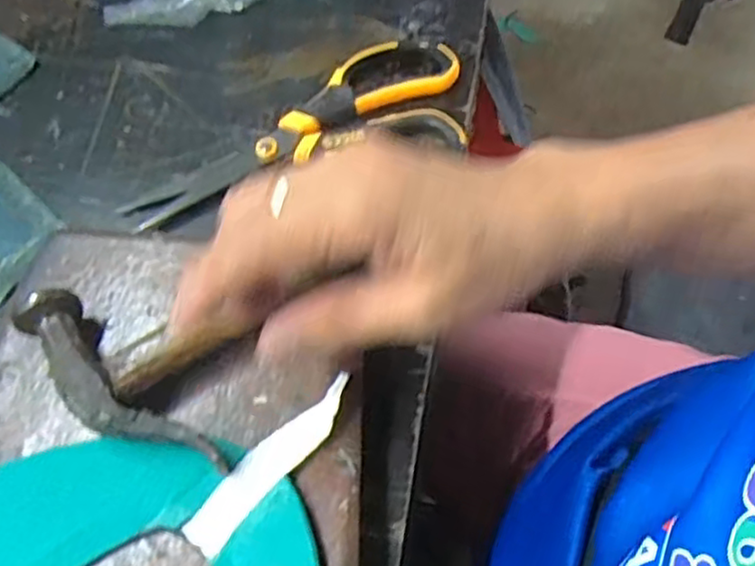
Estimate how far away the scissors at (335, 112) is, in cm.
39.5
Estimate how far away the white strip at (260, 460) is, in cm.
30.8
